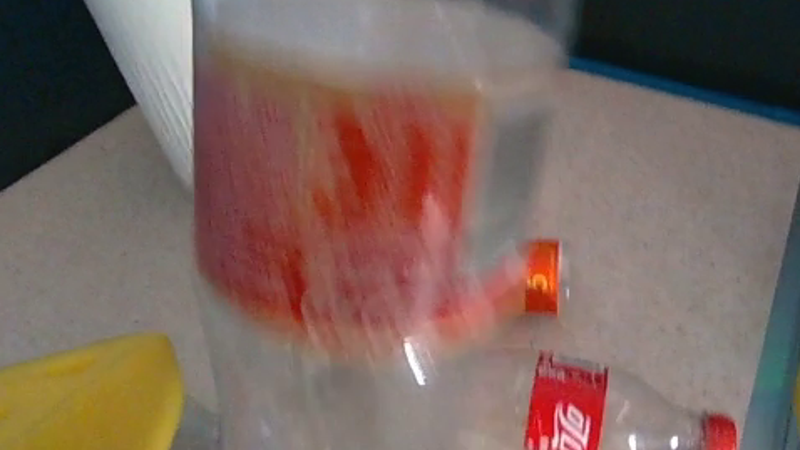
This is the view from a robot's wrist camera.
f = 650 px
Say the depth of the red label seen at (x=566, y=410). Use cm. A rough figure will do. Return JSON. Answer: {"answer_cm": 39}
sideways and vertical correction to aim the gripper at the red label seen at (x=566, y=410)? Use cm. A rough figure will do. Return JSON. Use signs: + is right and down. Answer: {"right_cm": 5, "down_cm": 26}
